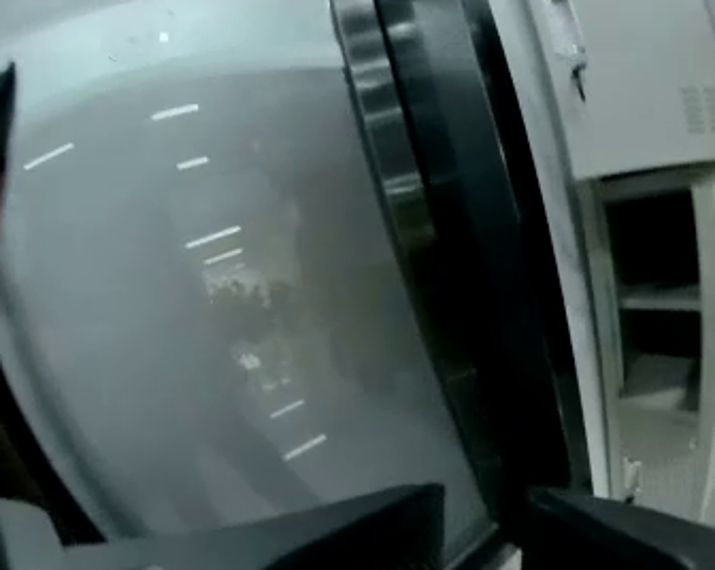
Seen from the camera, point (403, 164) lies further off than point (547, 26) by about 0.31 metres.
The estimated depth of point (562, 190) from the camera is 0.52 metres.
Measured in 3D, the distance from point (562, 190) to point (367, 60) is 0.46 metres.
